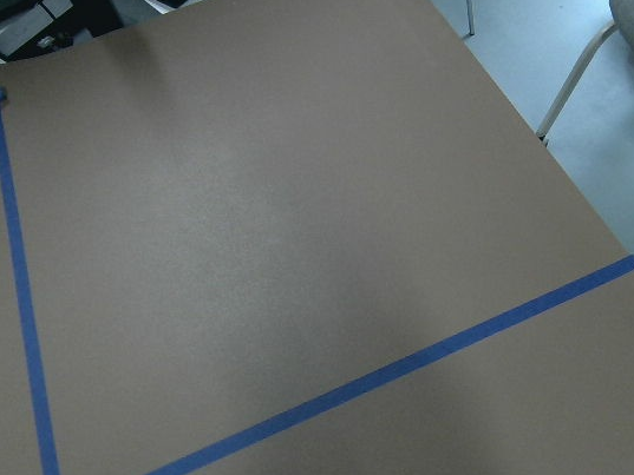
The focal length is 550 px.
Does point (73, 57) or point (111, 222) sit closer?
point (111, 222)

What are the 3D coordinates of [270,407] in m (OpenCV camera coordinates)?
(-0.029, 0.107, 0.345)

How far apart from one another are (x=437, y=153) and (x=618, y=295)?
16.2cm

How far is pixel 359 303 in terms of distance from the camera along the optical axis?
371 mm

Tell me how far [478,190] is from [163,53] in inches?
12.21

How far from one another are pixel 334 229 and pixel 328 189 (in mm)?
35

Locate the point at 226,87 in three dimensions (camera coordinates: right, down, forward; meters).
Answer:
(-0.079, -0.130, 0.477)

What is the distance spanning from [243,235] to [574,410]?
249mm

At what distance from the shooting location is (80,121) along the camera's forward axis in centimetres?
47.8

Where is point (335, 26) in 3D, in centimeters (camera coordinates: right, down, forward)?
(1.7, -19.2, 49.7)

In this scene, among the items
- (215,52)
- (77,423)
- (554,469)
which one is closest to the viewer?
(554,469)

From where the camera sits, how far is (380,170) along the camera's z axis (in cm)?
41.9

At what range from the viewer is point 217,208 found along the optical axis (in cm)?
42.1

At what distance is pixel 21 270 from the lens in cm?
41.5

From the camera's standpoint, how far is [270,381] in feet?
1.159

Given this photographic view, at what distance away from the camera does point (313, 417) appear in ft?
1.112

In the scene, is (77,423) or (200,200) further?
(200,200)

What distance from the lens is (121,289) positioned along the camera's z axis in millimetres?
398

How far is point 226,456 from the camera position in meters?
0.335

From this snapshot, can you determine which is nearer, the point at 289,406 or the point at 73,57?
the point at 289,406

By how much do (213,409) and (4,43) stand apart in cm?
49.5

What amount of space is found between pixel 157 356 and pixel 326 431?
12.4 cm

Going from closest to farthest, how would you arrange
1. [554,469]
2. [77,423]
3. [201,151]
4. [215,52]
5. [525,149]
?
[554,469] < [77,423] < [525,149] < [201,151] < [215,52]
